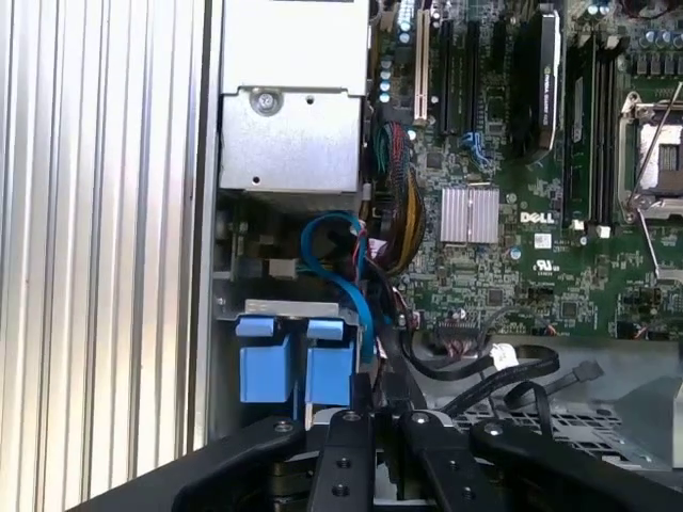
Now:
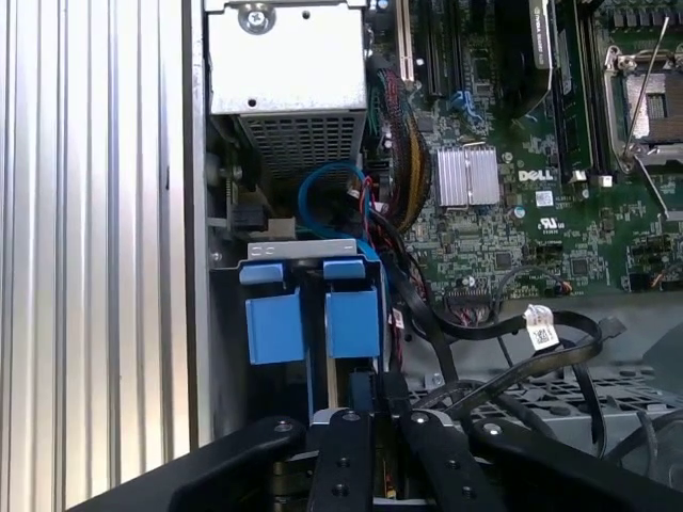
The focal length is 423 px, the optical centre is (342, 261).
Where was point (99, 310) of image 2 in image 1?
[125, 306]
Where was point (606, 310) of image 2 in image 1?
[590, 353]
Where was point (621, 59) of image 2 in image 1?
[639, 107]
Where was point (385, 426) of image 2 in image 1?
on the gripper
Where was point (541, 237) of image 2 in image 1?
[535, 278]
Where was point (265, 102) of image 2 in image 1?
[267, 180]
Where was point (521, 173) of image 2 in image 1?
[523, 214]
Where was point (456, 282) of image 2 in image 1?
[448, 313]
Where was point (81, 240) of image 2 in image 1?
[112, 241]
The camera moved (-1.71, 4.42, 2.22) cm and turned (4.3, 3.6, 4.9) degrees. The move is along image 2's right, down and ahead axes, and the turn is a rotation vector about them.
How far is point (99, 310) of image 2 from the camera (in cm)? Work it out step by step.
Same point in image 1: (125, 306)
Lens distortion: small
With the camera's turn undone = (125, 306) rotated by (-4.3, -3.6, -4.9) degrees = (94, 361)
Parallax in y = 361 - 310 = 51 px
Pixels from centre = 361 - 261 = 100 px
Depth = (focal length * move down - pixels from centre * move ahead) / parallax = (423 * 4.42 - 100 * 2.22) / 51 = (1869.66 - 222) / 51 = 1647.66 / 51 = 32.3 cm
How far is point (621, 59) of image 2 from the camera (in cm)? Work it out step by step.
Same point in image 1: (639, 107)
Lens distortion: small
With the camera's turn undone = (639, 107) rotated by (-4.3, -3.6, -4.9) degrees = (582, 125)
Parallax in y = 125 - 59 = 66 px
Pixels from centre = 125 - 261 = -136 px
Depth = (focal length * move down - pixels from centre * move ahead) / parallax = (423 * 4.42 - (-136) * 2.22) / 66 = (1869.66 - (-301.92)) / 66 = 2171.58 / 66 = 32.9 cm
